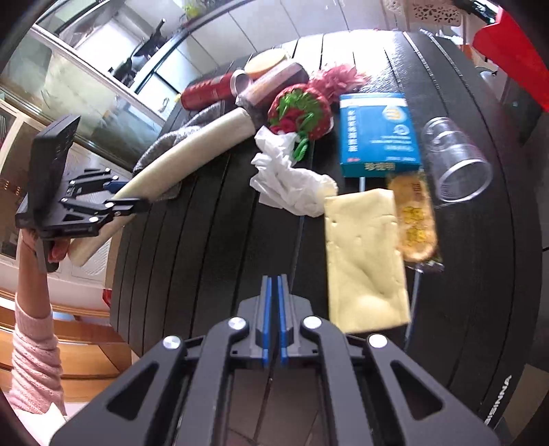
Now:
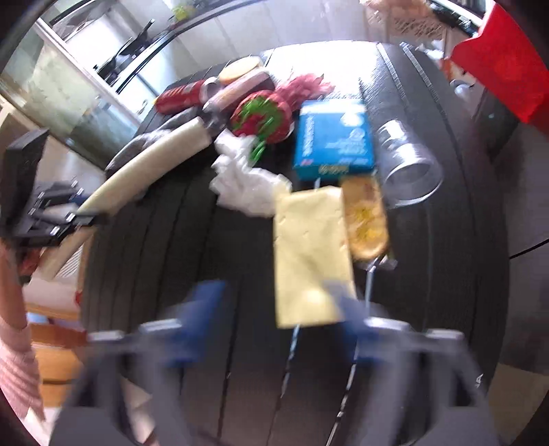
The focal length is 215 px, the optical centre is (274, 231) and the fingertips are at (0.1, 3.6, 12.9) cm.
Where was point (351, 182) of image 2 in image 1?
[397, 180]
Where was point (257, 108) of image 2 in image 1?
[296, 102]
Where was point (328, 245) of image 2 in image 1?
[382, 251]
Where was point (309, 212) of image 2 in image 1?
[361, 216]
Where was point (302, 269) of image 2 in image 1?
[355, 275]
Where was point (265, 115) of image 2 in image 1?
[305, 109]
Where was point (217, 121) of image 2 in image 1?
[252, 116]
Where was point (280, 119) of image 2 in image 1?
[320, 113]
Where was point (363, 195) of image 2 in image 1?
[411, 195]
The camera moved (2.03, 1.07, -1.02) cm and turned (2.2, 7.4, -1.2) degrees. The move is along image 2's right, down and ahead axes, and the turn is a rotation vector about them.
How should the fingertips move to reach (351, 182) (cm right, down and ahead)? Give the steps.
Match in image 1: (397, 180)
Lens distortion: too large to triangulate
Estimated depth ≈ 21.7 cm
Right of the camera ≈ 8.3 cm
Down from the camera ≈ -5.3 cm
From the fingertips = (right, down, depth) - fingertips = (8.3, -5.3, 21.7) - (0.1, 3.6, 12.9) = (8.2, -8.9, 8.8) cm
Between the fingers? no
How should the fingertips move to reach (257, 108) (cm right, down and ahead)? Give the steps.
Match in image 1: (296, 102)
Lens distortion: too large to triangulate
Estimated depth ≈ 24.1 cm
Right of the camera ≈ -2.1 cm
Down from the camera ≈ -15.6 cm
From the fingertips = (right, down, depth) - fingertips = (-2.1, -15.6, 24.1) - (0.1, 3.6, 12.9) = (-2.2, -19.2, 11.2) cm
Between the fingers? no
